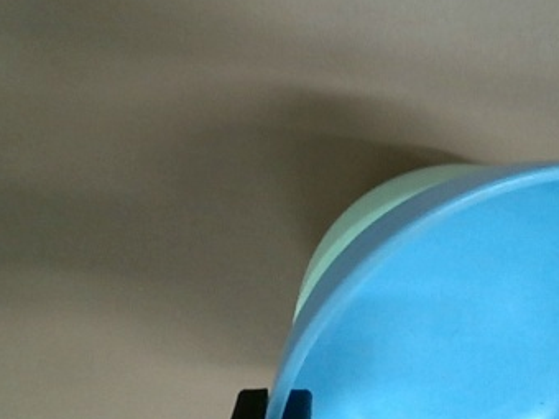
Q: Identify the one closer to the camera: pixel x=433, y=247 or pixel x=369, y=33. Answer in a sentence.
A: Pixel x=433, y=247 is in front.
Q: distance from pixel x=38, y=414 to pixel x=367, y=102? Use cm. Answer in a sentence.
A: I get 22.4 centimetres.
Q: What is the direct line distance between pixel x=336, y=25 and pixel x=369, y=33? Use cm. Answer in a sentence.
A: I'd say 1.4 centimetres.
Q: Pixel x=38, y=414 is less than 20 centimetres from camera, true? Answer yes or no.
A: no
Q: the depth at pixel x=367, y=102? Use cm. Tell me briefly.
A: About 26.1 centimetres.
